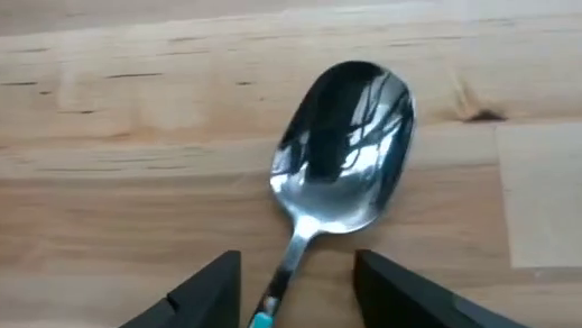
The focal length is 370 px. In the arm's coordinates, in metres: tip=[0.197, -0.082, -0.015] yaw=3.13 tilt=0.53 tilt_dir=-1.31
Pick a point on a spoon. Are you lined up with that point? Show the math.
Spoon: at (342, 151)
Where the gripper would land: (305, 265)
Gap right in the picture ≈ 0.011 m
Gap up in the picture ≈ 0.032 m
Picture right, in the arm's axes = (cos(yaw), sin(yaw)) = (cos(3.13), sin(3.13)) = (-1.000, 0.012)
Picture up, in the arm's axes = (-sin(yaw), cos(yaw)) = (-0.012, -1.000)
Move = gap right * picture right + gap up * picture up = 0.011 * (-1.000, 0.012) + 0.032 * (-0.012, -1.000) = (-0.011, -0.032) m
New position = tip + move = (0.197, -0.082) + (-0.011, -0.032) = (0.186, -0.114) m
Distance to move = sqrt((-0.011)^2 + (-0.032)^2) = 0.034 m
Lined up (within 0.02 m)? 0.034 >= 0.02, so no
